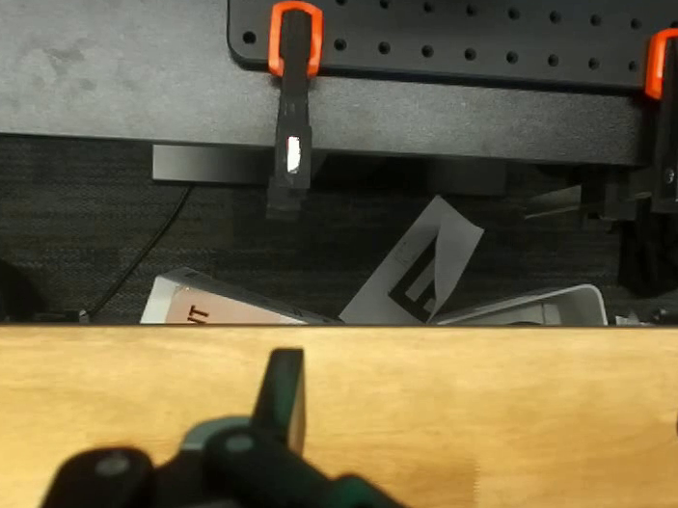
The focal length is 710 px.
Which sits closer to the camera, the surface at <250, 253> or the black perforated plate seen at <448, 34>, in this frame? Reply in plain English.
=> The black perforated plate seen at <448, 34>, by the look of it.
